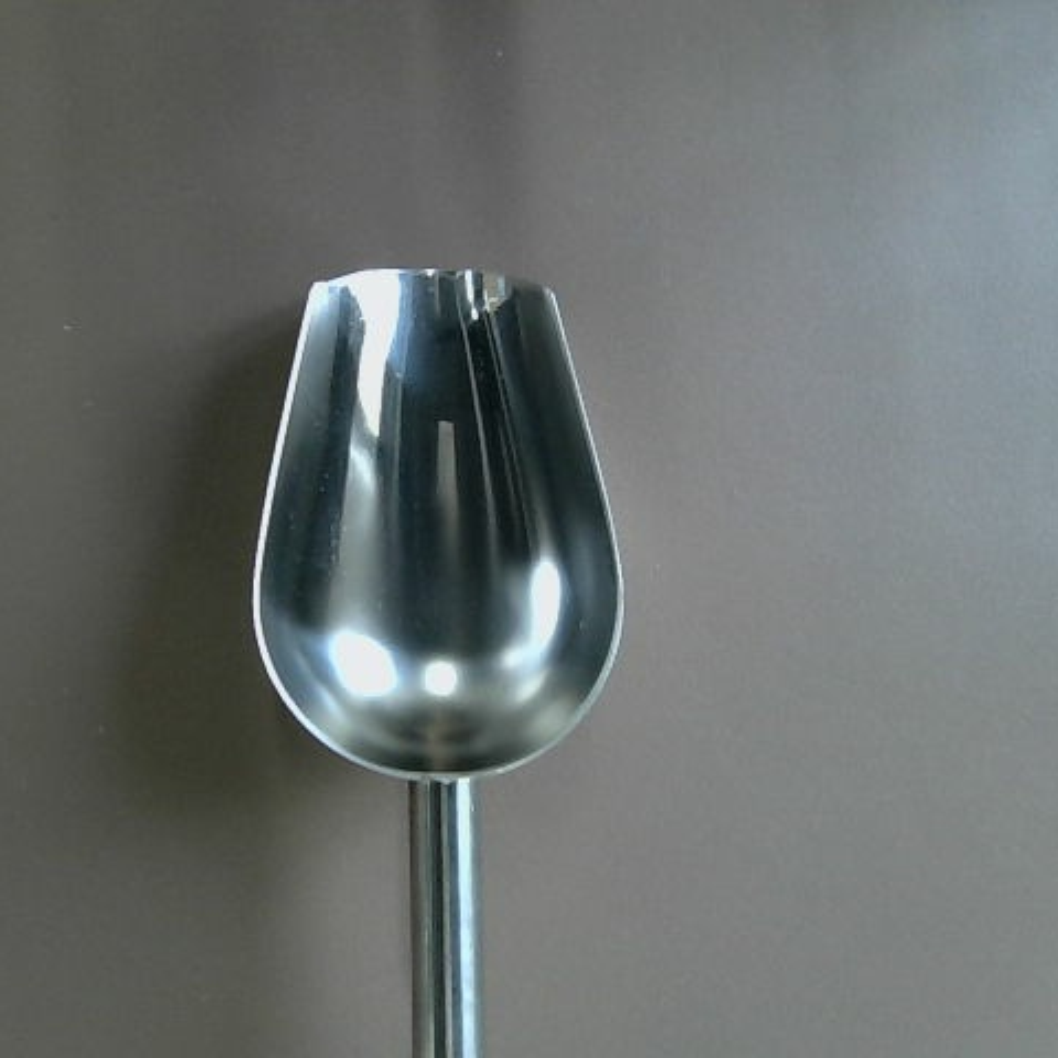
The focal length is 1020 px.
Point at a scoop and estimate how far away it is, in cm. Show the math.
Position in the image: (437, 578)
Opposite edges: (265, 663), (609, 663)
Span in pixels = 609 − 265 = 344 px
Physical span ≈ 9.0 cm
Distance from the camera = focal length × physical span / span in pixels = 1020 × 9.0 / 344 = 26.7 cm
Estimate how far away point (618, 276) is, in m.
0.313
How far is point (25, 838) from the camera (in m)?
0.299
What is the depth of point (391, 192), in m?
0.309
